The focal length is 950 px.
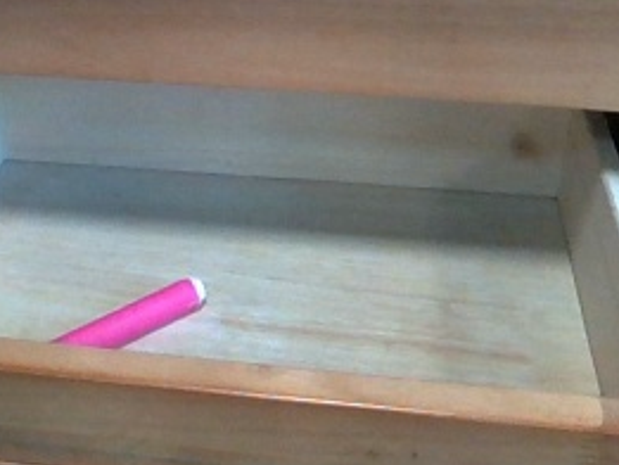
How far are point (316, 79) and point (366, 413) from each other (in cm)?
18.3

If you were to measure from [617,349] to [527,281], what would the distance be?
93 millimetres

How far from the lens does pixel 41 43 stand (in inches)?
16.30

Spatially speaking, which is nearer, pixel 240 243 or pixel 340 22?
pixel 340 22

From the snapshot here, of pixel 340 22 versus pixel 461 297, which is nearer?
pixel 340 22

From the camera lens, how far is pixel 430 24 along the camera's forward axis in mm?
390

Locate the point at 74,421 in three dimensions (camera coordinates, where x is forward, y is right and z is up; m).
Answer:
(0.286, -0.071, -0.057)

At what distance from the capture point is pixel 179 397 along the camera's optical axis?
0.275 metres

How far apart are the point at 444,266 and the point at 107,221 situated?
18.4cm

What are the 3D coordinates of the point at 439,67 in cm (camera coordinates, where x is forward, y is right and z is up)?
(40.1, 5.5, 7.0)

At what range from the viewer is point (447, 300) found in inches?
18.58

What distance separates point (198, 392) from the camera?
0.896 ft

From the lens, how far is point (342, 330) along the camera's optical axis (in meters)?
0.453

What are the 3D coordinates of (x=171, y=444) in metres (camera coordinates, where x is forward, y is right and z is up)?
(0.287, -0.042, -0.063)

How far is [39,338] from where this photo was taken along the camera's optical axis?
442 millimetres

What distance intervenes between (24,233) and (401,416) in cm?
30.5

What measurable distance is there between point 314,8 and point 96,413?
0.194 m

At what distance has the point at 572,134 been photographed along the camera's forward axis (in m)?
0.505

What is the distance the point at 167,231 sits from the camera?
514 mm

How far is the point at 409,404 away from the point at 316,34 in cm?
18.5
